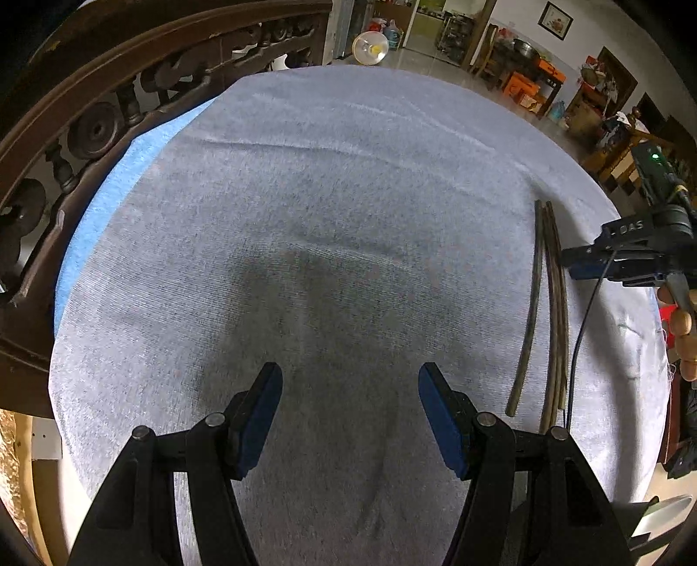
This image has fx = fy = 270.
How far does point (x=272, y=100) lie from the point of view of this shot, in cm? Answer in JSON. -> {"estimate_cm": 23.7}
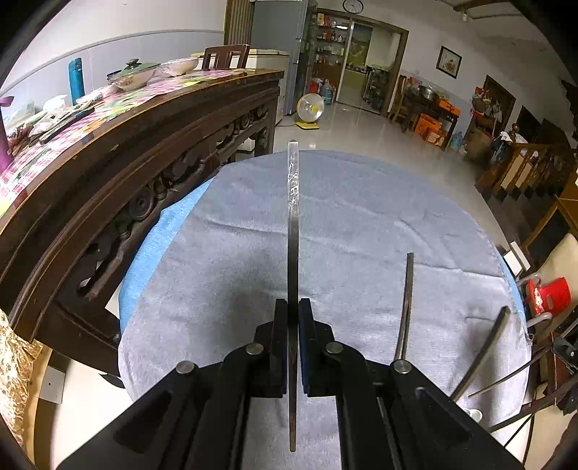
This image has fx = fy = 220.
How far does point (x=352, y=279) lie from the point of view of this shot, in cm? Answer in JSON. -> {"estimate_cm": 32.1}
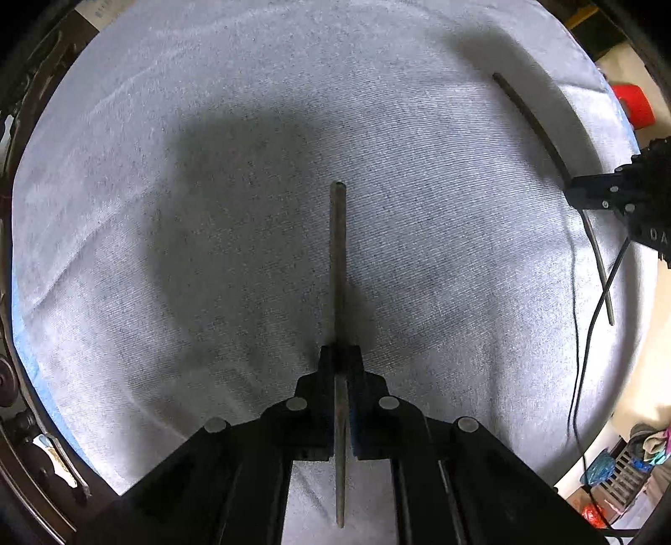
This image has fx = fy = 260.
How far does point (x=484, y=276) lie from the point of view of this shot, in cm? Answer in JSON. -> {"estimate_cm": 11.9}
